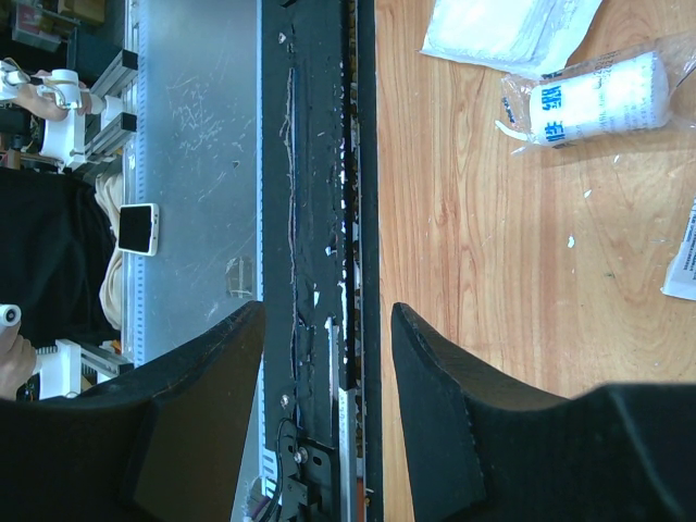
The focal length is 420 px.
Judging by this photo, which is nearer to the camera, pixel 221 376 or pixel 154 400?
pixel 154 400

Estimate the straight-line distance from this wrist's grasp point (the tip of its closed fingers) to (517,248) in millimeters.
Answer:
148

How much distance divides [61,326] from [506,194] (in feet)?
3.738

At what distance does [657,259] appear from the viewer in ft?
0.652

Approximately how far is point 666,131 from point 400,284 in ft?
0.579

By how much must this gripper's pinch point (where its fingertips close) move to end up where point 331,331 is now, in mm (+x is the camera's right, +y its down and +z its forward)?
(-5, 43, 213)

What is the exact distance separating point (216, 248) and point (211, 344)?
16.56 inches

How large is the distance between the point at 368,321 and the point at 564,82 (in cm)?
21.5

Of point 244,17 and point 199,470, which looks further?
point 244,17

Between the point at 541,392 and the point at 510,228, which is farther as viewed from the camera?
the point at 510,228

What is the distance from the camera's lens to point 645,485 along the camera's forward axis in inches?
1.21

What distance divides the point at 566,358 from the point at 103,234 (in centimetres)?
115.3

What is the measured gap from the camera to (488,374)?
8.6 cm

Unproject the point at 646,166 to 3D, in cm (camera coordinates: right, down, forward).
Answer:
(14.6, -4.4, 20.3)

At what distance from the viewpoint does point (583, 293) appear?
22.2cm

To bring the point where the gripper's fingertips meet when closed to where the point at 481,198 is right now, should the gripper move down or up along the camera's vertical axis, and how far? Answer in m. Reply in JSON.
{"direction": "up", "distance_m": 0.057}

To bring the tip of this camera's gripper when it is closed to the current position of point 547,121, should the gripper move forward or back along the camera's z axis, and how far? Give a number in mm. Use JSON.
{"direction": "forward", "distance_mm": 60}

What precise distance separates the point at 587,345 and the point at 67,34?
5.308m

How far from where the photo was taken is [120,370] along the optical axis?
2.289 ft

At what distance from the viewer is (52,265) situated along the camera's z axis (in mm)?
1074

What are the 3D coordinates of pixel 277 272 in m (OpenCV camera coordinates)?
(-0.066, 0.014, 0.415)

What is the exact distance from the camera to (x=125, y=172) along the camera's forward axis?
761mm

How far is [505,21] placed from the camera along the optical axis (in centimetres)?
24.1

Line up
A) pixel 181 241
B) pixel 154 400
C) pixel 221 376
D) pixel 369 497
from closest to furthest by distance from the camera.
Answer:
pixel 154 400, pixel 221 376, pixel 369 497, pixel 181 241

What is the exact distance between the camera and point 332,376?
1.182 ft

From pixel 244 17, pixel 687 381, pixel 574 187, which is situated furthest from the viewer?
pixel 244 17

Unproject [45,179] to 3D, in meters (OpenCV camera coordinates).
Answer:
(-0.811, -0.212, 1.133)
